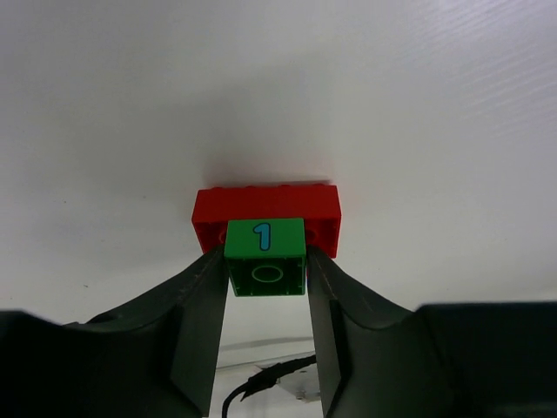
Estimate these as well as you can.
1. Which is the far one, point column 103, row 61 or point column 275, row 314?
point column 275, row 314
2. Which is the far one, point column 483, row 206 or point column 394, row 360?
point column 483, row 206
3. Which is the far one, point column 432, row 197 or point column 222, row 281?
point column 432, row 197
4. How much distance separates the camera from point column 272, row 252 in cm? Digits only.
13.7
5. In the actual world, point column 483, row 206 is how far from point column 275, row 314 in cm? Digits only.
15.9
